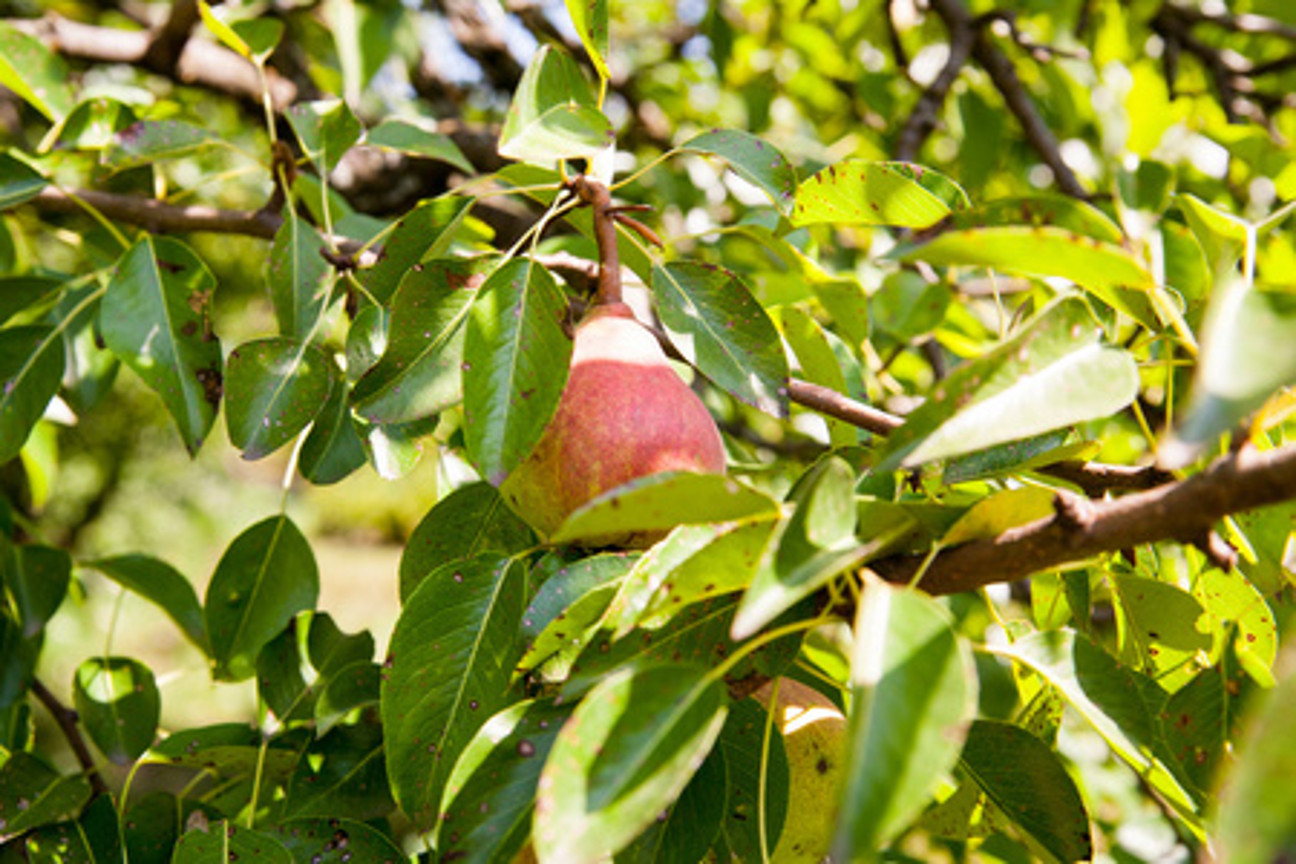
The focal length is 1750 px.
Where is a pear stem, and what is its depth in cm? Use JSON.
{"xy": [603, 237], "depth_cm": 51.1}
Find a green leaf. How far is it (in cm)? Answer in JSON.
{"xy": [447, 672], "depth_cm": 45.6}
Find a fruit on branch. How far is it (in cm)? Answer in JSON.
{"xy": [612, 424], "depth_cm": 46.8}
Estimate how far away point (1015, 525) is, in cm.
40.6
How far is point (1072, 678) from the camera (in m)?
0.425
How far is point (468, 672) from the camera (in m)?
0.456
